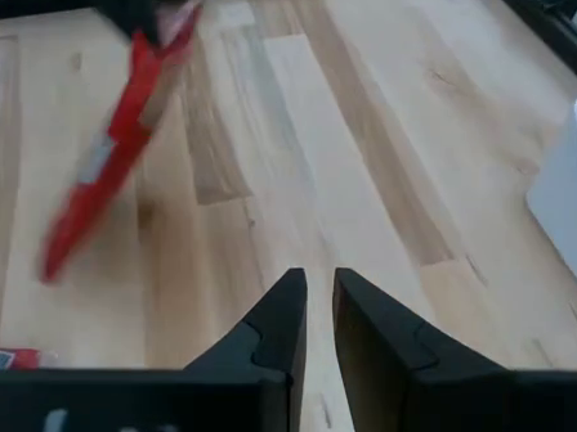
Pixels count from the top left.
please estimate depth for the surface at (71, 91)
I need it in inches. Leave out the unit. 14.3
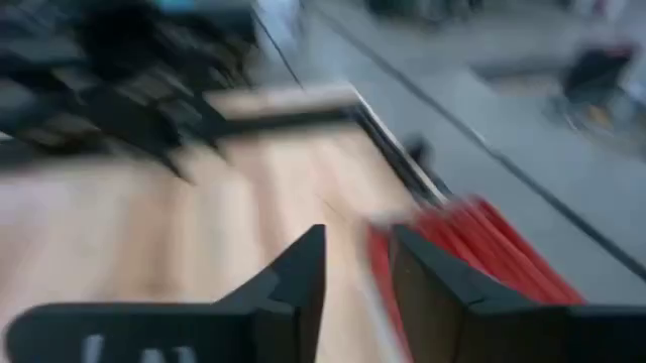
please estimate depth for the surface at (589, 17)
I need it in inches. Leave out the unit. 156.8
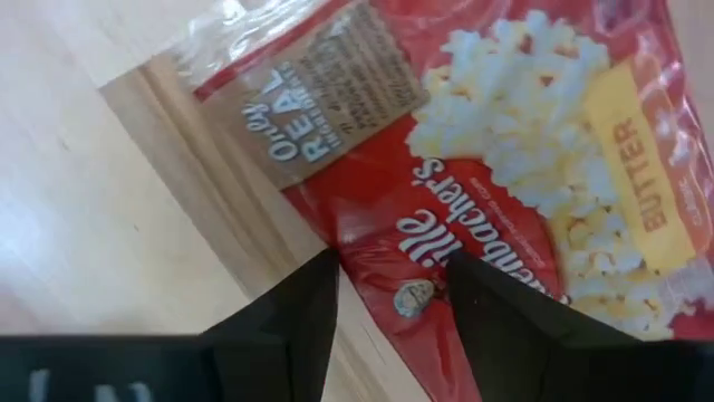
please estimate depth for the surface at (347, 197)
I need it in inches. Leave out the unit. 3.7
